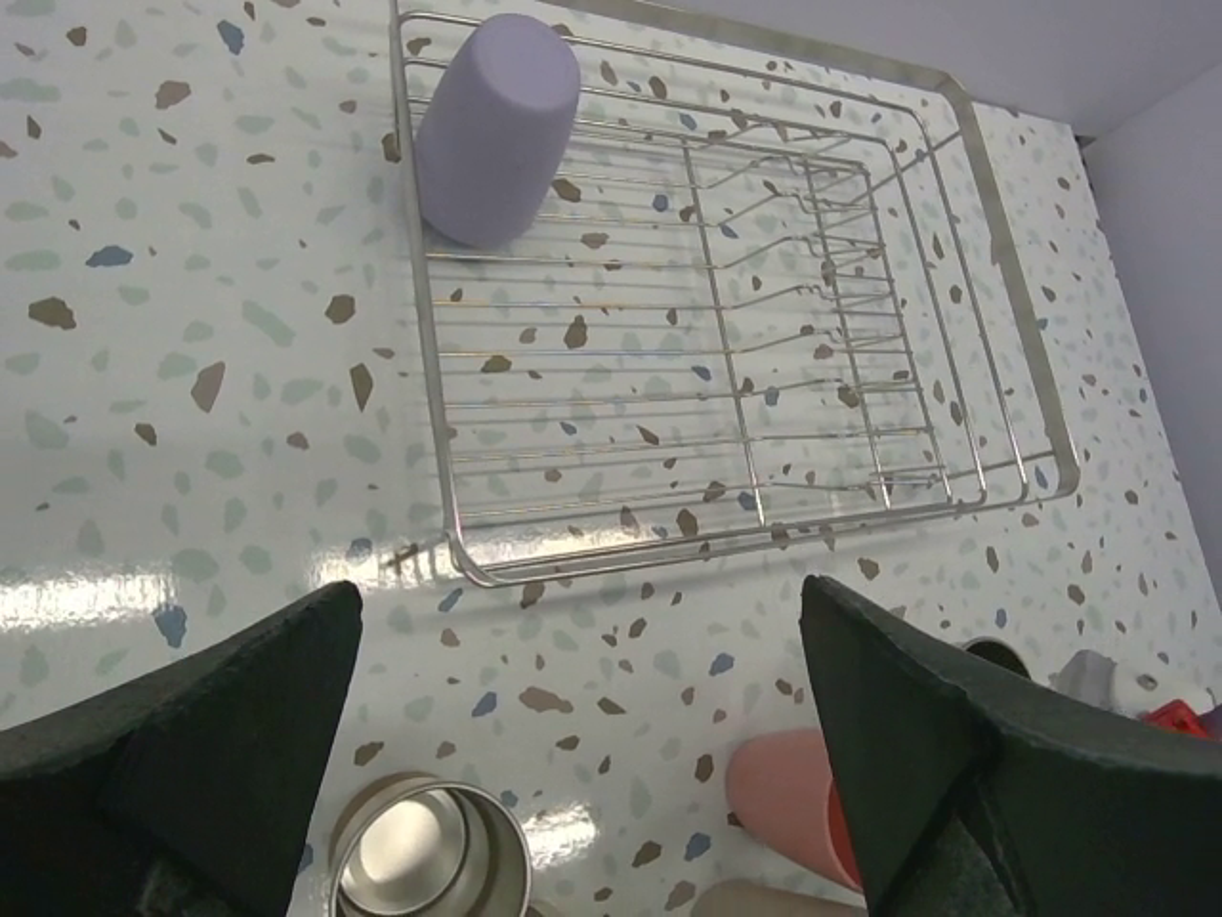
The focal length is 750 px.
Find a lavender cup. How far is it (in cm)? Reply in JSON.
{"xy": [493, 132], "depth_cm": 34.4}
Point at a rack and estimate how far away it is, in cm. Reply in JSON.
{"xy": [757, 333], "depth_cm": 53.4}
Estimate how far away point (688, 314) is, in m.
0.51
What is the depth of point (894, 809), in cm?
10.0
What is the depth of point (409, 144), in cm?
38.2
